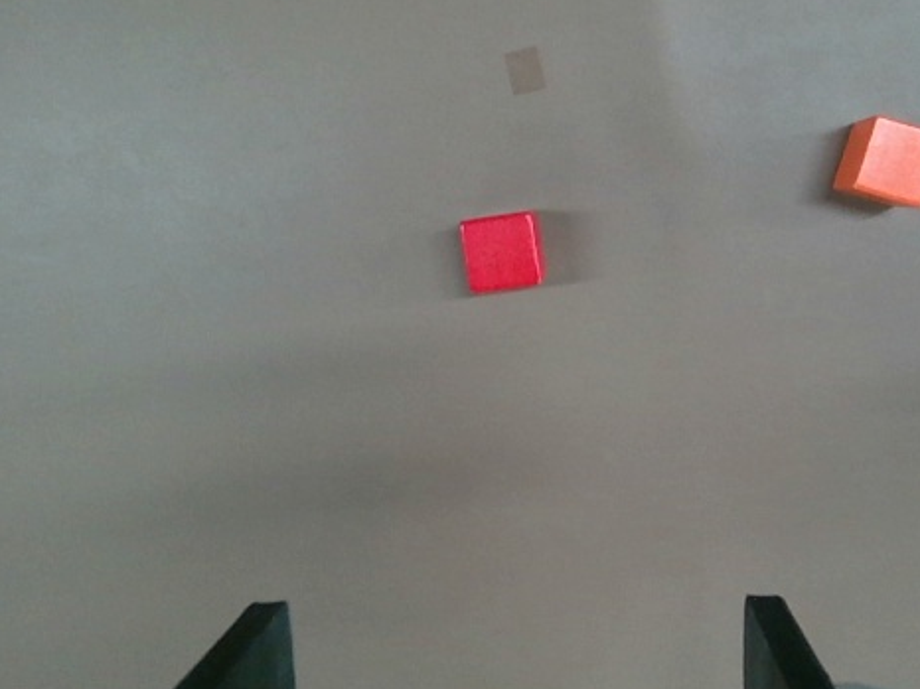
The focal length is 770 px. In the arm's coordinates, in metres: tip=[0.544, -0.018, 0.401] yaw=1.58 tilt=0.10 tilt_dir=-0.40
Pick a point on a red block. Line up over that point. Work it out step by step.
Red block: pixel (500, 245)
Going straight down, the gripper lands at: (579, 308)
Gap right in the picture ≈ -0.051 m
Gap up in the picture ≈ 0.050 m
Picture right, in the arm's axes = (cos(yaw), sin(yaw)) = (cos(1.58), sin(1.58)) = (-0.009, 1.000)
Picture up, in the arm's axes = (-sin(yaw), cos(yaw)) = (-1.000, -0.009)
Move = gap right · picture right + gap up · picture up = -0.051 · (-0.009, 1.000) + 0.050 · (-1.000, -0.009) = (-0.050, -0.051) m
New position = tip + move = (0.544, -0.018) + (-0.050, -0.051) = (0.494, -0.069) m
Distance to move = √((-0.050)² + (-0.051)²) = 0.071 m
Lined up already (within 0.02 m)? 0.071 ≥ 0.02, so no
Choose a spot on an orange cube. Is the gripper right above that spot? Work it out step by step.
Orange cube: pixel (891, 158)
Going straight down, the gripper lands at: (579, 308)
Gap right in the picture ≈ 0.206 m
Gap up in the picture ≈ 0.103 m
Picture right, in the arm's axes = (cos(yaw), sin(yaw)) = (cos(1.58), sin(1.58)) = (-0.009, 1.000)
Picture up, in the arm's axes = (-sin(yaw), cos(yaw)) = (-1.000, -0.009)
Move = gap right · picture right + gap up · picture up = 0.206 · (-0.009, 1.000) + 0.103 · (-1.000, -0.009) = (-0.105, 0.205) m
New position = tip + move = (0.544, -0.018) + (-0.105, 0.205) = (0.439, 0.187) m
Distance to move = √((-0.105)² + 0.205²) = 0.230 m
Lined up (within 0.02 m)? 0.230 ≥ 0.02, so no
